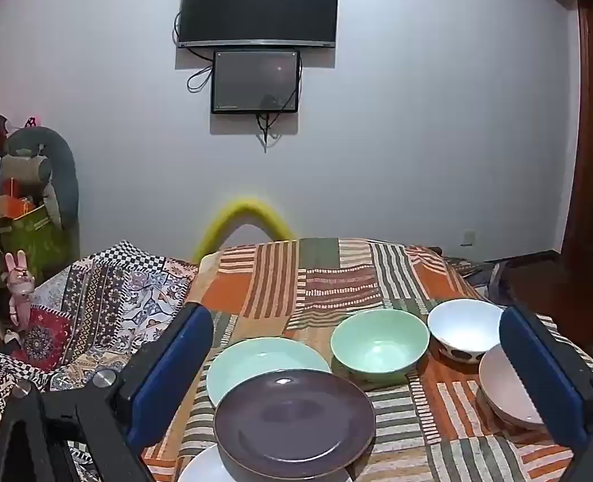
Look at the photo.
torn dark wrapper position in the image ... not in view
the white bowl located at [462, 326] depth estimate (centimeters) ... 54
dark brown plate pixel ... [295, 428]
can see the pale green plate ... yes
